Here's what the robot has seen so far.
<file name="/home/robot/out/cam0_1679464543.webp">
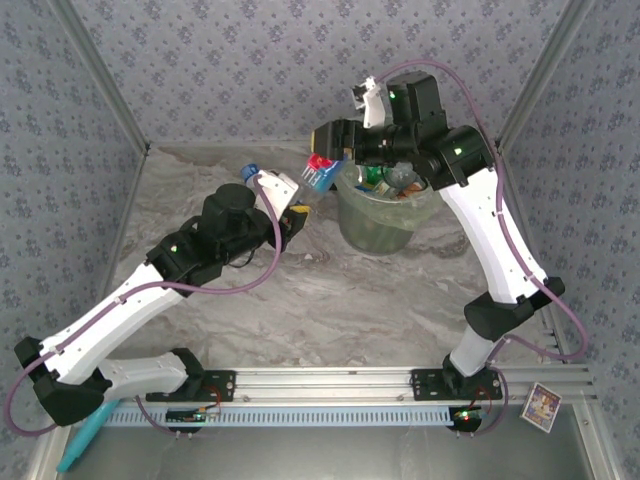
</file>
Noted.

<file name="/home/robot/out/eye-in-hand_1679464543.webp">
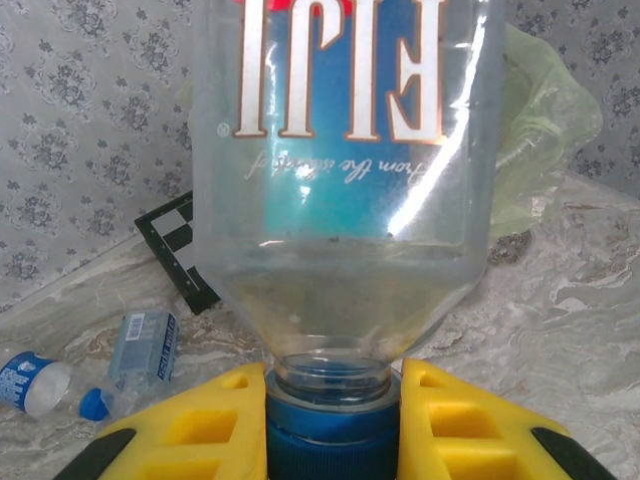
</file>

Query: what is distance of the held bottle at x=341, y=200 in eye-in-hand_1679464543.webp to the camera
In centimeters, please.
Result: I'd estimate 6.6 centimeters.
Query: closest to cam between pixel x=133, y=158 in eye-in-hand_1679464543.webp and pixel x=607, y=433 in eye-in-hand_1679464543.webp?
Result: Should be pixel x=607, y=433 in eye-in-hand_1679464543.webp.
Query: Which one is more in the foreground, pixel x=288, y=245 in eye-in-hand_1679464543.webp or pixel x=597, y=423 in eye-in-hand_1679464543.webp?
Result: It's pixel x=288, y=245 in eye-in-hand_1679464543.webp.
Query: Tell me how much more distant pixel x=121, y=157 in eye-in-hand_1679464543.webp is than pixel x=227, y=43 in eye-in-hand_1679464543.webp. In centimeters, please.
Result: It's 49.7 centimeters deeper.
